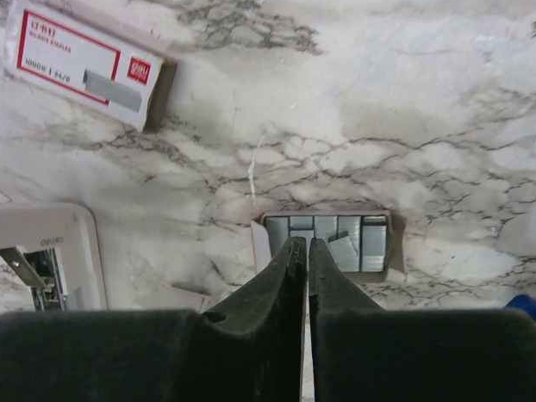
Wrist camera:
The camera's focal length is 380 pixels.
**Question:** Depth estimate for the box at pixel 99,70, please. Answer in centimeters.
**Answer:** 17.1 cm

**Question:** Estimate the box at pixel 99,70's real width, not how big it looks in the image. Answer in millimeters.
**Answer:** 36 mm

